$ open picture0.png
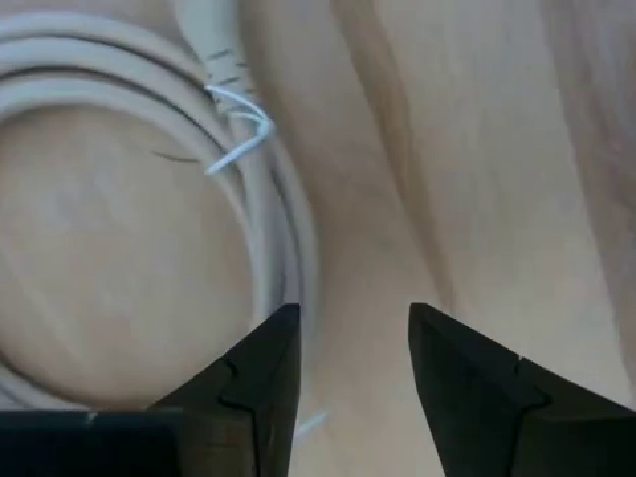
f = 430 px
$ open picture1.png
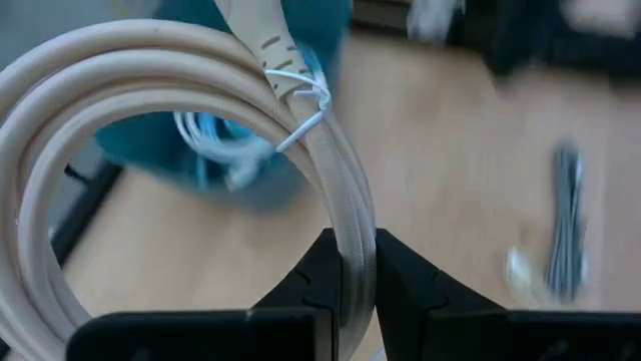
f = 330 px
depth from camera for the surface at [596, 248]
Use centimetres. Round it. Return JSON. {"answer_cm": 32}
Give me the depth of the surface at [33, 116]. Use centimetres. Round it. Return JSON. {"answer_cm": 9}
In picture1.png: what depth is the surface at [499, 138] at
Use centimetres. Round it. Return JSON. {"answer_cm": 37}
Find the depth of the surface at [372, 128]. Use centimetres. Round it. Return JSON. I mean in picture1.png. {"answer_cm": 40}
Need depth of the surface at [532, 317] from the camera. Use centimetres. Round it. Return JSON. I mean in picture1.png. {"answer_cm": 4}
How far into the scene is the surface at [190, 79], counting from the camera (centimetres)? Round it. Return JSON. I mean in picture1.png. {"answer_cm": 9}
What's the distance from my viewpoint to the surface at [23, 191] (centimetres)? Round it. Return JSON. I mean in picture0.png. {"answer_cm": 13}
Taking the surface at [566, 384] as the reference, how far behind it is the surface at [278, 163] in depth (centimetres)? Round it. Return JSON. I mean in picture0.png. {"answer_cm": 5}
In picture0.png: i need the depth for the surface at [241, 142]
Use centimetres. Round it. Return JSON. {"answer_cm": 12}
